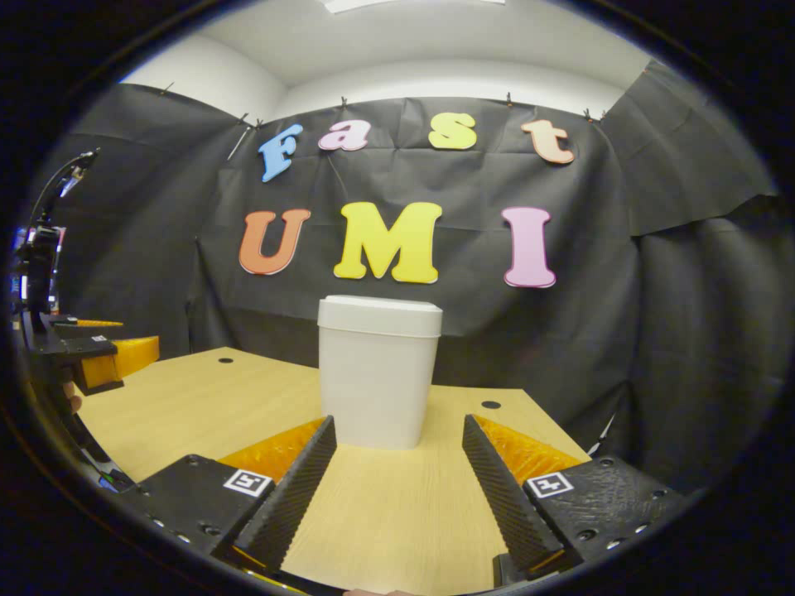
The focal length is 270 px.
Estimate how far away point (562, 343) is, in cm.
72.1
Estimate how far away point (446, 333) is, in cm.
78.5
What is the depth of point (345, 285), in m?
0.849
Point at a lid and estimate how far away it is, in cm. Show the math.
Pixel: (351, 313)
Endpoints: (319, 310), (440, 321)
Size in pixels = sqrt((440 - 319)^2 + (321 - 310)^2) = 121 px
Actual size: about 18.7 cm
Distance from the camera = focal length * actual size / size in pixels = 270 * 18.7 / 121 = 41.7 cm
